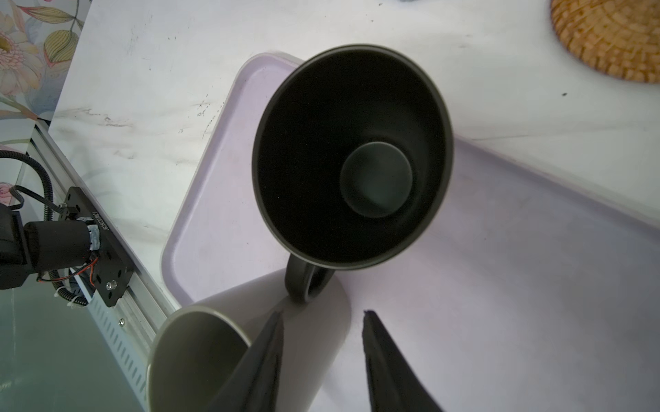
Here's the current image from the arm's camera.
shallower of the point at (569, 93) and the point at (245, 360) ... the point at (245, 360)
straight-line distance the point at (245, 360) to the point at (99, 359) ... 43.6 centimeters
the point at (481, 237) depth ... 16.1 centimeters
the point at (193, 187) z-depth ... 26.5 centimeters
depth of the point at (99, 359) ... 33.4 centimeters
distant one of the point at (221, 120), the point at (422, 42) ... the point at (221, 120)
